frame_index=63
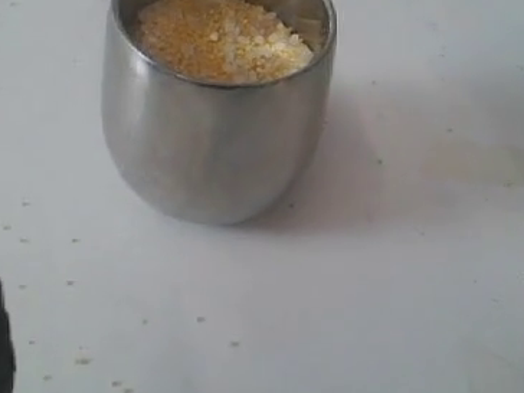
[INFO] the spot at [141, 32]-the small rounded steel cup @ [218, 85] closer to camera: small rounded steel cup @ [218, 85]
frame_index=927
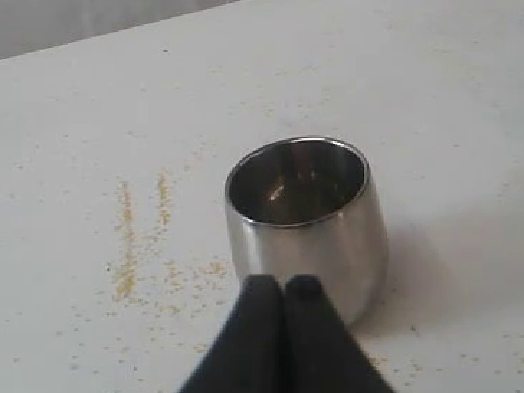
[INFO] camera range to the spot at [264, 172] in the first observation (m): 0.219
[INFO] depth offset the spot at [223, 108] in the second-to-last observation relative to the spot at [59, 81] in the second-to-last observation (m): -0.085
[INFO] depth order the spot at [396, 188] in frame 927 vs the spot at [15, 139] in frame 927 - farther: spot at [15, 139] in frame 927
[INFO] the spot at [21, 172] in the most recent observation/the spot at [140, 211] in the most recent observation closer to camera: spot at [140, 211] in the most recent observation
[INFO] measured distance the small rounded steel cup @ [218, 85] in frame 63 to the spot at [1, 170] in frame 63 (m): 0.103
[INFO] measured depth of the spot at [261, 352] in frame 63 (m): 0.223
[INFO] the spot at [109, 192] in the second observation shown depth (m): 0.469
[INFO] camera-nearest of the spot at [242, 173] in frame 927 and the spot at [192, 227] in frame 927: spot at [242, 173] in frame 927
